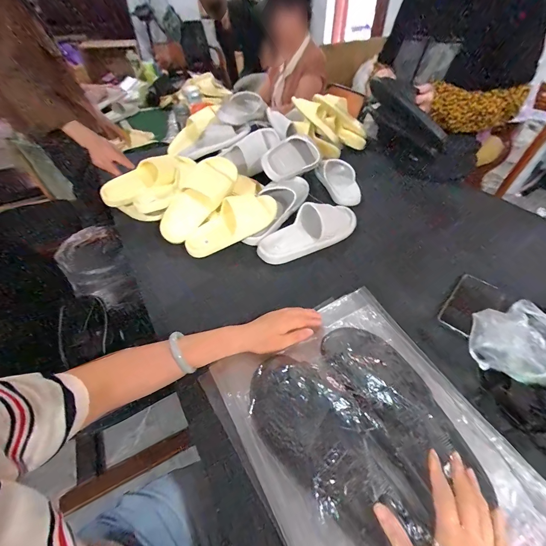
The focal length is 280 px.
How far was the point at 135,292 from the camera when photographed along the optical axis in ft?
3.364

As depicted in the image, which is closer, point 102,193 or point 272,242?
point 272,242

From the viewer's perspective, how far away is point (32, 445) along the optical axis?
271 millimetres

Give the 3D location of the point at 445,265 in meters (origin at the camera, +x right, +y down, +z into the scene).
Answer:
(0.611, -0.027, 0.990)

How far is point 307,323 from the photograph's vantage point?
48.6 centimetres

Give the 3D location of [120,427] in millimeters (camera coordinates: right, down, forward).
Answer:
(-582, 589, 1065)

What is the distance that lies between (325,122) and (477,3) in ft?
1.632

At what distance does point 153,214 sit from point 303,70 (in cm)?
151.3

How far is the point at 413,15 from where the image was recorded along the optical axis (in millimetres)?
864

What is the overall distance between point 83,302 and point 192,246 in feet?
1.438

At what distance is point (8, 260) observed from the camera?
696 millimetres

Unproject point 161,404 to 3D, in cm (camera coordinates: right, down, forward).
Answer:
(-44.1, 52.1, 110.7)

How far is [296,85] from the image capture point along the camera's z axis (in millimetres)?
1725

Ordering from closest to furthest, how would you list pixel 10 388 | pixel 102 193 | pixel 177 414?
pixel 10 388 → pixel 102 193 → pixel 177 414

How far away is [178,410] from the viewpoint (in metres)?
1.117

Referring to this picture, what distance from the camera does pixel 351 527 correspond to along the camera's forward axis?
317 millimetres

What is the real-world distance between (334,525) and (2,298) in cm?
89.3

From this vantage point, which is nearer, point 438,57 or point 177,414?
point 438,57

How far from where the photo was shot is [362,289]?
1.800 feet

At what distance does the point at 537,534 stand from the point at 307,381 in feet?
0.958

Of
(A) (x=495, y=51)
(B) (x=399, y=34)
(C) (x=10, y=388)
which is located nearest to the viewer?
(C) (x=10, y=388)

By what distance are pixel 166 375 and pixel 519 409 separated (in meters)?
0.510
